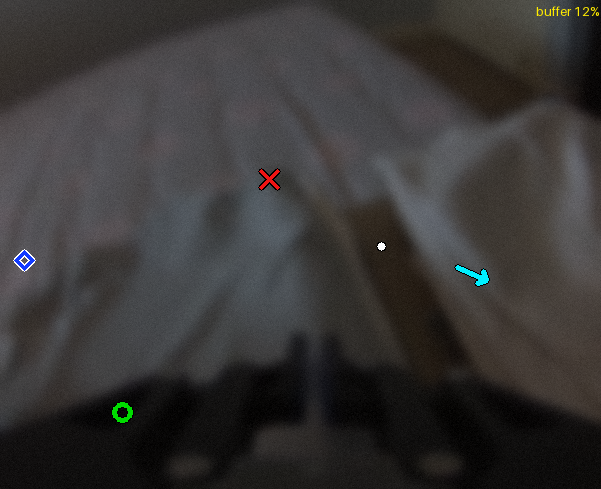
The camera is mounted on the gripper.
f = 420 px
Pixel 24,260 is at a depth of 472mm.
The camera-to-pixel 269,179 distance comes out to 291mm.
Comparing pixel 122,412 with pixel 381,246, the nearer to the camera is pixel 122,412.
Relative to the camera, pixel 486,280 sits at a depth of 211mm.
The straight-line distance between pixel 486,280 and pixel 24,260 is 530mm.
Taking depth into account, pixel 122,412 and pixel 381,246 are 265mm apart.
